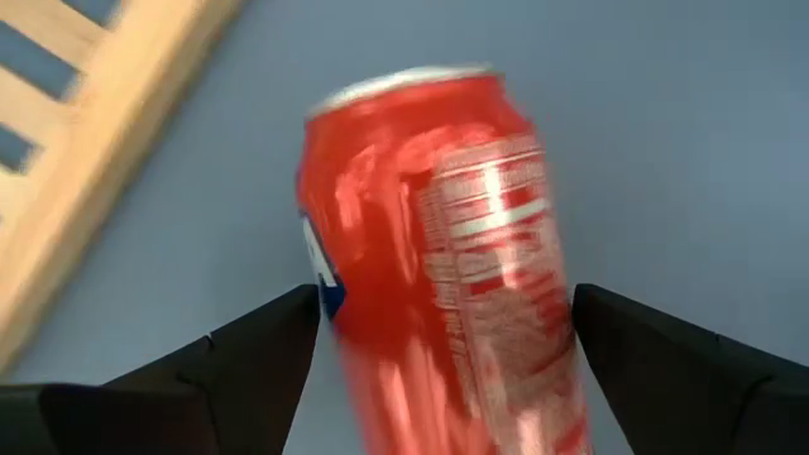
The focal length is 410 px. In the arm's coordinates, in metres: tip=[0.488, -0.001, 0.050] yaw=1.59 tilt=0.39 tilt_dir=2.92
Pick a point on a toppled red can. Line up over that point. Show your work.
Toppled red can: pixel (443, 253)
Where the gripper would land: (446, 301)
Offset right in the image ≈ -0.005 m
Offset up in the image ≈ 0.013 m
Image right, in the arm's axes = (cos(yaw), sin(yaw)) = (cos(1.59), sin(1.59)) = (-0.019, 1.000)
Image up, in the arm's axes = (-sin(yaw), cos(yaw)) = (-1.000, -0.019)
Move = offset right × image right + offset up × image up = -0.005 × (-0.019, 1.000) + 0.013 × (-1.000, -0.019) = (-0.013, -0.005) m
Goal = tip + move = (0.488, -0.001) + (-0.013, -0.005) = (0.475, -0.006) m
Length of the move = √((-0.013)² + (-0.005)²) = 0.014 m
Already lined up (within 0.02 m)? 0.014 < 0.02, so yes
